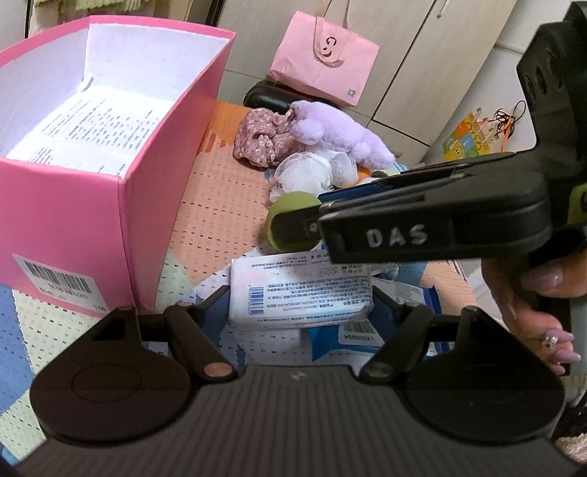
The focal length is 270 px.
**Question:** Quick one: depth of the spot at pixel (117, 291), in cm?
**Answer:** ~9.3 cm

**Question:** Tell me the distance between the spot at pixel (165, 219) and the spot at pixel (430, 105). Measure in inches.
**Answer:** ~46.4 in

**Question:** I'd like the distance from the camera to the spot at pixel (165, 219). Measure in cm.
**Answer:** ~14.1 cm

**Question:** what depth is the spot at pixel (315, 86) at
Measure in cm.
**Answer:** ~79.7 cm

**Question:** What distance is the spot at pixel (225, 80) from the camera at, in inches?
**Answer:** ~35.7 in

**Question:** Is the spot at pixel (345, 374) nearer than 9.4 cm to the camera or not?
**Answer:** yes

